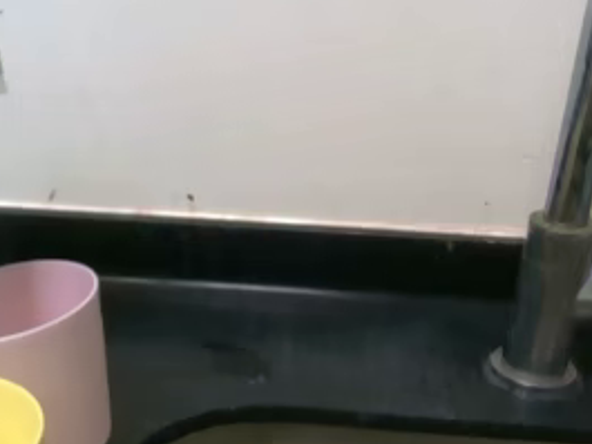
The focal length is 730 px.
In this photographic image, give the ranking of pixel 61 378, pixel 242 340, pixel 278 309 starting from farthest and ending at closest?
pixel 278 309 > pixel 242 340 > pixel 61 378

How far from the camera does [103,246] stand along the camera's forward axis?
0.528m

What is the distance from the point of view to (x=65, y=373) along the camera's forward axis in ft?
1.016

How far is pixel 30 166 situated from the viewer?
523mm

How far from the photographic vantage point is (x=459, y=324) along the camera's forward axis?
50.1 centimetres

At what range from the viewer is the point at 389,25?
0.481 metres

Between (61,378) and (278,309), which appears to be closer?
(61,378)

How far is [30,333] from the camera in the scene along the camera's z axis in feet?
0.966

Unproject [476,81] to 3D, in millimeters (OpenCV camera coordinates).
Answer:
(117, -90, 491)

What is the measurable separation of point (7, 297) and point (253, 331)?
181 millimetres

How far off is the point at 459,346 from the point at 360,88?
182 millimetres

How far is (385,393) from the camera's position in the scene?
41.9 cm

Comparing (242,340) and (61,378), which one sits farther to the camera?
(242,340)

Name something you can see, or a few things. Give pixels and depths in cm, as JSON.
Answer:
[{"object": "faucet", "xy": [586, 150], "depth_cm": 39.3}]

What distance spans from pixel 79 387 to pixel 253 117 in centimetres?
24.6

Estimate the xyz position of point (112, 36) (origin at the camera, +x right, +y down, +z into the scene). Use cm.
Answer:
(-12.1, -12.1, 48.9)

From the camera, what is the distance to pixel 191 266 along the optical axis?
531 mm

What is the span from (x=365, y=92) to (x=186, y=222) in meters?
0.152
